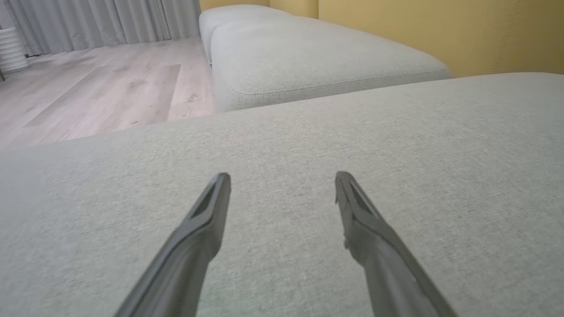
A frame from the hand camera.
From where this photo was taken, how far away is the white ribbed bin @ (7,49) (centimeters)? 216.9 centimetres.
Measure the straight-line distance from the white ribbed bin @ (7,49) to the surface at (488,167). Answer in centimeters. 334.9 centimetres.
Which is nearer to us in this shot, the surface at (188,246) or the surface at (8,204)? The surface at (188,246).
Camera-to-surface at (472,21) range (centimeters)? 61.4 centimetres.
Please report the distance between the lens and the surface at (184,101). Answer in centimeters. 141.6 centimetres.
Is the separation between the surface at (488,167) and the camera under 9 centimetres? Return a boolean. False
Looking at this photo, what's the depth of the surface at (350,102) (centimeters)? 34.6 centimetres.
